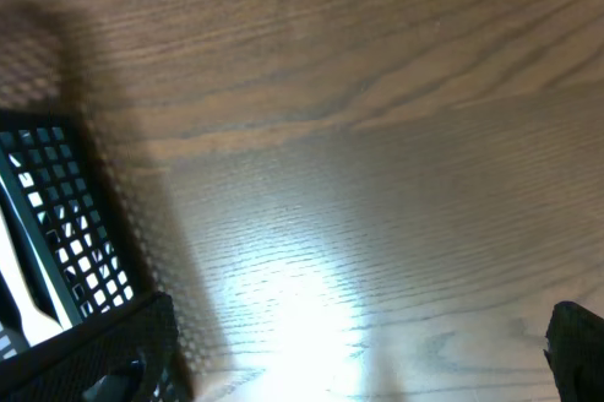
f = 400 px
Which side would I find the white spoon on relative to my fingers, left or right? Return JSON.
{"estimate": "left"}
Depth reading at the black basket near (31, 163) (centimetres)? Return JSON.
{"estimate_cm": 23.5}
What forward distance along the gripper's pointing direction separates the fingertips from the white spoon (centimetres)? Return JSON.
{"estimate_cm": 16.0}
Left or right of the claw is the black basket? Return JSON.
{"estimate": "left"}
